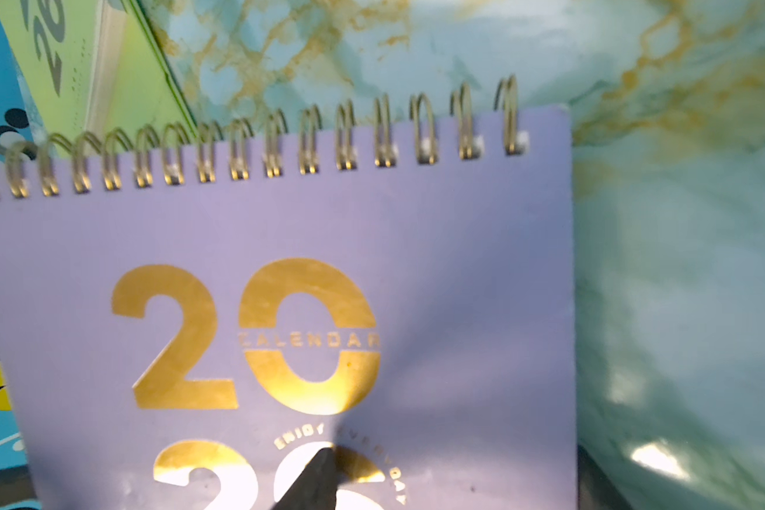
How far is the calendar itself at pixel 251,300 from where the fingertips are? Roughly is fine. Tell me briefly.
Approximately 0.06 meters.

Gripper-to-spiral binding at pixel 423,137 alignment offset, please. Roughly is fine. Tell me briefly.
Correction is 0.00 meters left and 0.07 meters up.

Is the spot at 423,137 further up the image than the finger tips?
Yes.

